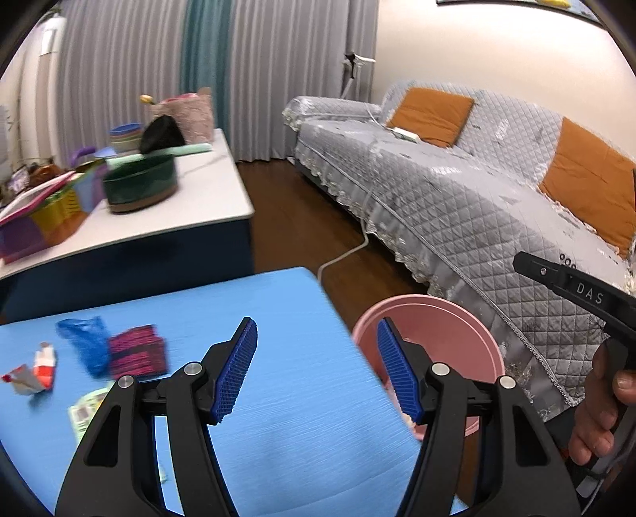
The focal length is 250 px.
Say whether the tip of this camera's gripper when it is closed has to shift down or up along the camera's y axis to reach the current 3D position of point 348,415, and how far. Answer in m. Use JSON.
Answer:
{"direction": "down", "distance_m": 0.116}

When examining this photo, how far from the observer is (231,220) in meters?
0.290

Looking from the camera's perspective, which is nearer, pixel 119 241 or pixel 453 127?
pixel 119 241

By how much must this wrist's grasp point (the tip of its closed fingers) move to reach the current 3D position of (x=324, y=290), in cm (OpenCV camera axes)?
(2.1, 6.6, 66.5)

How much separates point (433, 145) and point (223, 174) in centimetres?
111.5

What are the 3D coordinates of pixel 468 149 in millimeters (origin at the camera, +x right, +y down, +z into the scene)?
(810, -589, 1040)

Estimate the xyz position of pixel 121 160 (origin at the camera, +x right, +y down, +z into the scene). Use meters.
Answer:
(-0.565, -0.285, 0.490)

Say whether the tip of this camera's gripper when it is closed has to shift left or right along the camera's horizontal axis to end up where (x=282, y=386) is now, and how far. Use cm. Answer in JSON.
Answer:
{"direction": "left", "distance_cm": 3.6}

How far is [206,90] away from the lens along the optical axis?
648 millimetres

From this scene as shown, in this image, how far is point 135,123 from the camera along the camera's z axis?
0.553 meters

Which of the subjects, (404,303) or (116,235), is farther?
(404,303)

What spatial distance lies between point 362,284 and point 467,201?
0.447 metres

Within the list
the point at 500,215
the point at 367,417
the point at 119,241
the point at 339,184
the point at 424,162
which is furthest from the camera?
the point at 339,184

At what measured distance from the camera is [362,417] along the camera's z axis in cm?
19.9

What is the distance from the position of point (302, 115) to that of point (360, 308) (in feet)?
4.284

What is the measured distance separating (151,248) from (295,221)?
36.56 inches

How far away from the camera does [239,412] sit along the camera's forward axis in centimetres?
19.2

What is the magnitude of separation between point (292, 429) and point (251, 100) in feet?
7.056

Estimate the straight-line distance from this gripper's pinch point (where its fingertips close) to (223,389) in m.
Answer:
0.070

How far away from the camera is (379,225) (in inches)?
35.28

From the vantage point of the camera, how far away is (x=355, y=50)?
1.660 metres

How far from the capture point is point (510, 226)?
424 mm

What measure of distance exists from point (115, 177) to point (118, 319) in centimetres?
23.9

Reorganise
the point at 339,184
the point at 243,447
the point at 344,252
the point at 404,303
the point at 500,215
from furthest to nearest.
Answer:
the point at 339,184, the point at 344,252, the point at 500,215, the point at 404,303, the point at 243,447

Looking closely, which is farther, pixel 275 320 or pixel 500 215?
pixel 500 215

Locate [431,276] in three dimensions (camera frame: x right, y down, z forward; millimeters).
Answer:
(346, 53, 694)

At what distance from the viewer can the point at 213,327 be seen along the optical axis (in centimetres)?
27.0
